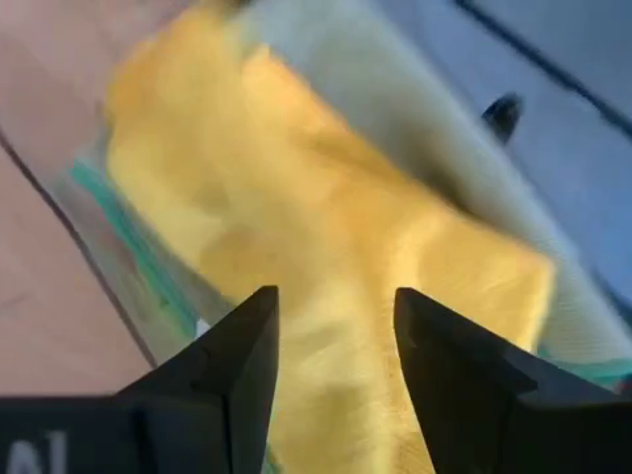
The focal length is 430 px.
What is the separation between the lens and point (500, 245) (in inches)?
7.00

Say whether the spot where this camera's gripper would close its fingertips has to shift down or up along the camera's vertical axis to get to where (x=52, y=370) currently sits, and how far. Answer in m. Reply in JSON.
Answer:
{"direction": "down", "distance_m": 0.047}

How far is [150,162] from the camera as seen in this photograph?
19.5cm

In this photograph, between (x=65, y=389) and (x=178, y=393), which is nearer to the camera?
(x=178, y=393)

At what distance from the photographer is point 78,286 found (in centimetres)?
21.7

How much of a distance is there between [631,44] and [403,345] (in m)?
0.38

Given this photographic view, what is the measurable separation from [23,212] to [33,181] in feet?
0.06

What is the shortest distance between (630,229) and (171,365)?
329 millimetres

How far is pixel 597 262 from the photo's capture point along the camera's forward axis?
279mm

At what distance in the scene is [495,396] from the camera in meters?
0.06

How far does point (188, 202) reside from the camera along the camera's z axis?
0.20 metres

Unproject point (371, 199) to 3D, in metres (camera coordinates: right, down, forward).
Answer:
(0.024, -0.017, 0.189)

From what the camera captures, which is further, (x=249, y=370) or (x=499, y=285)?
(x=499, y=285)

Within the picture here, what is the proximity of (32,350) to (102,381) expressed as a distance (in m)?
0.04

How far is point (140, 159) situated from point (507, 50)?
0.27 meters

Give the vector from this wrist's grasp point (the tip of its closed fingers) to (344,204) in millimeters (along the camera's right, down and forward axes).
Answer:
(4, -32, 78)

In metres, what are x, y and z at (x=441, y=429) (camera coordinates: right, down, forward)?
(0.023, 0.036, 0.079)

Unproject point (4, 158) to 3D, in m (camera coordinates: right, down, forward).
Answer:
(-0.170, -0.043, 0.227)

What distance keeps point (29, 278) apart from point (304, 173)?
152mm

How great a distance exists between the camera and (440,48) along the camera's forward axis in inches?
11.89

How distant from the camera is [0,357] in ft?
0.66

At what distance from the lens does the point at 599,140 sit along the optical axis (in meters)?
0.31

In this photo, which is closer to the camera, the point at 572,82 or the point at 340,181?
the point at 340,181

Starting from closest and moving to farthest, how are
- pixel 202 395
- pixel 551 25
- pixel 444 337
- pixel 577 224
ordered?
pixel 202 395 < pixel 444 337 < pixel 577 224 < pixel 551 25

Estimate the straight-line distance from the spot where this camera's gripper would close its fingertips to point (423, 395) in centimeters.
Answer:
3.0

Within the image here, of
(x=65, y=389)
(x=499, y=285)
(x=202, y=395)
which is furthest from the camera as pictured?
(x=65, y=389)

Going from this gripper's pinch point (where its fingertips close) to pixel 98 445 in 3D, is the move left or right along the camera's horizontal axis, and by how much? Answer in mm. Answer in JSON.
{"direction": "left", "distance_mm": 26}
